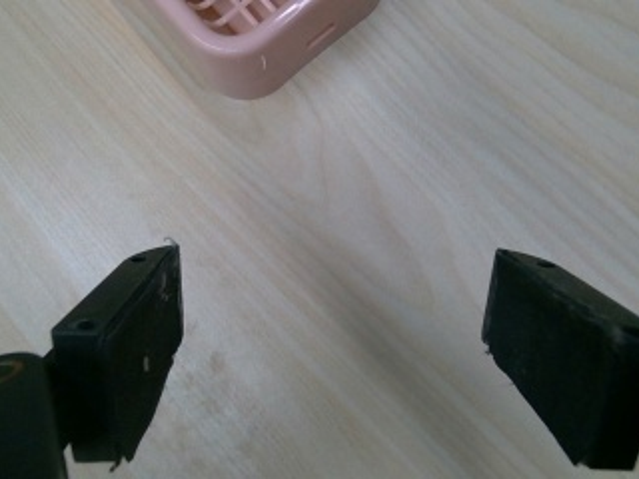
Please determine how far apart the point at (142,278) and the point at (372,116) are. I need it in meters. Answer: 0.124 m
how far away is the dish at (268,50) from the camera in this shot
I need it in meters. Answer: 0.150 m
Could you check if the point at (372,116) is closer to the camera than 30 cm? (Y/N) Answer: Y
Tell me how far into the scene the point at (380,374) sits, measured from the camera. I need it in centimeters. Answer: 16.7 cm
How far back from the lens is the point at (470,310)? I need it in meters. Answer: 0.168 m
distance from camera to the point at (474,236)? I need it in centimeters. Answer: 17.0 cm
